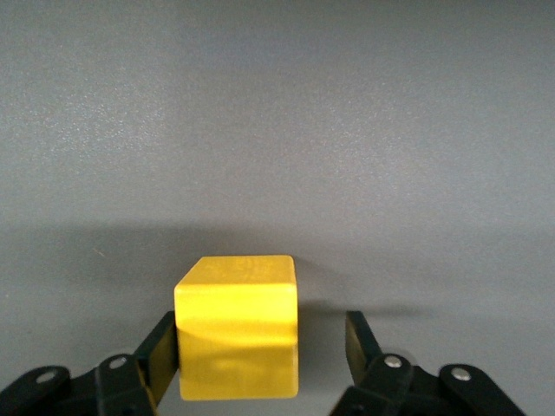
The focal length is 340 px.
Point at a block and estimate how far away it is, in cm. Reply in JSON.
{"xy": [238, 334], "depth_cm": 13.0}
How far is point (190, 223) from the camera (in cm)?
18.1
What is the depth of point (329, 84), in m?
0.178
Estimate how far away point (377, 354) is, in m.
0.115
